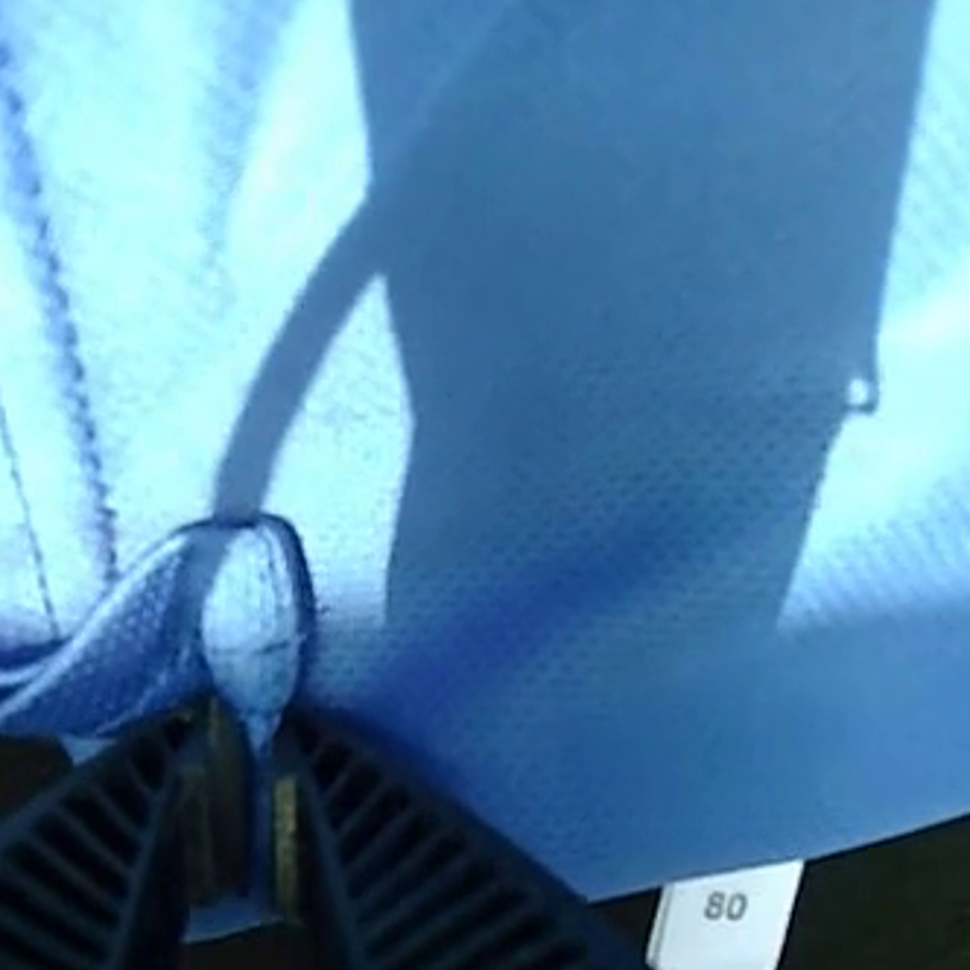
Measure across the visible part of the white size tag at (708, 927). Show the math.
Physical size ≈ 1.8 cm
Edges: (654, 930), (788, 924)
Apparent size = sqrt((788 - 654)^2 + (930 - 924)^2) = 134 px
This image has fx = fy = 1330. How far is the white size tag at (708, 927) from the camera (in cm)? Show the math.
Depth = focal length * physical size / apparent size = 1330 * 1.8 / 134 = 17.9 cm
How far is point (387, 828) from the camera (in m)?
0.110
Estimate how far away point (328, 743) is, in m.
0.120
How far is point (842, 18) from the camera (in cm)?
10.4
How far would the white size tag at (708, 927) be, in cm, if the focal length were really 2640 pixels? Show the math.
Depth = focal length * physical size / apparent size = 2640 * 1.8 / 134 = 35.5 cm
